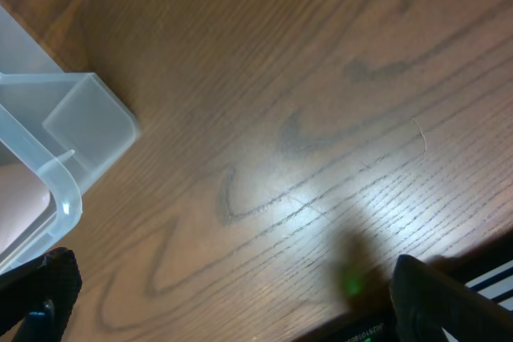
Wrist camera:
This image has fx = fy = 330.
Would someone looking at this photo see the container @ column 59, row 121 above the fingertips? Yes.
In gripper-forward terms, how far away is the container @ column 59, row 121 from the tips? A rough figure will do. Roughly 22 cm ahead of the tips.
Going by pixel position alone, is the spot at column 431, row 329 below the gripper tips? Yes.
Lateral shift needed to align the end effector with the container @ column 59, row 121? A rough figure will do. 16 cm to the left to line up with the container @ column 59, row 121.
